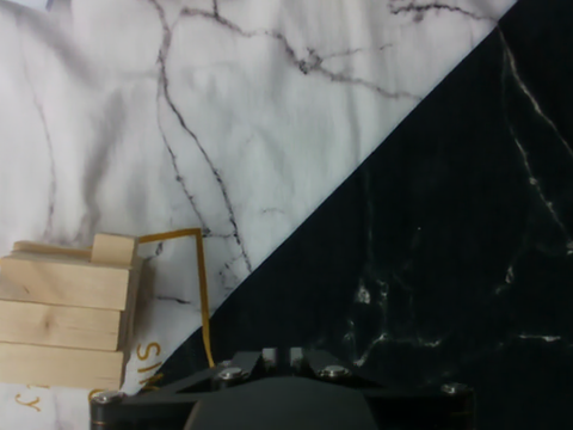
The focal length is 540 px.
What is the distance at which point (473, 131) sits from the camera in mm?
428

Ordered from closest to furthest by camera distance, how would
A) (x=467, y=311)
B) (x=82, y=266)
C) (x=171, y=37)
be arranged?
(x=82, y=266) → (x=171, y=37) → (x=467, y=311)

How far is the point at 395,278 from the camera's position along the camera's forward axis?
1.415 feet

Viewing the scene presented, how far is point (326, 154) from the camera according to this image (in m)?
0.422

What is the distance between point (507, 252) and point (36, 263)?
0.346 m

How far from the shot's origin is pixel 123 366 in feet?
1.128

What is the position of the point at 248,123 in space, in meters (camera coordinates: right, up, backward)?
(-0.029, 0.071, -0.416)

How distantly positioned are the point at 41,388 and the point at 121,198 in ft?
0.510

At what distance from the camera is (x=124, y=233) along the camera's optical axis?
1.360 ft

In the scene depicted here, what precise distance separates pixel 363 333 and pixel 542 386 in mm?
155

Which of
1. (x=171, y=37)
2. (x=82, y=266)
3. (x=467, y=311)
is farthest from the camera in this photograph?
(x=467, y=311)

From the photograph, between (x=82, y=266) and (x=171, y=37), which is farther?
(x=171, y=37)

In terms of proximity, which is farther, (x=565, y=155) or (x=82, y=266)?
(x=565, y=155)

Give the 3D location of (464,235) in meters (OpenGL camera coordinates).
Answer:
(0.144, -0.017, -0.433)

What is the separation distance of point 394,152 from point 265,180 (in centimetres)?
10.5

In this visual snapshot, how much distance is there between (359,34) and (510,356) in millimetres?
286

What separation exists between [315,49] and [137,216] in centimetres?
18.8

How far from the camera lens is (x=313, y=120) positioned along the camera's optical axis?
420mm

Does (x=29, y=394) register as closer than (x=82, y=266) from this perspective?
No

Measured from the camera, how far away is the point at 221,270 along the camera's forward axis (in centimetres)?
42.1

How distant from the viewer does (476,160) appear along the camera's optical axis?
0.430 metres

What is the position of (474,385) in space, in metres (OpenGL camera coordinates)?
(0.153, -0.138, -0.440)

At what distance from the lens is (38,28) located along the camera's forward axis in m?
0.399
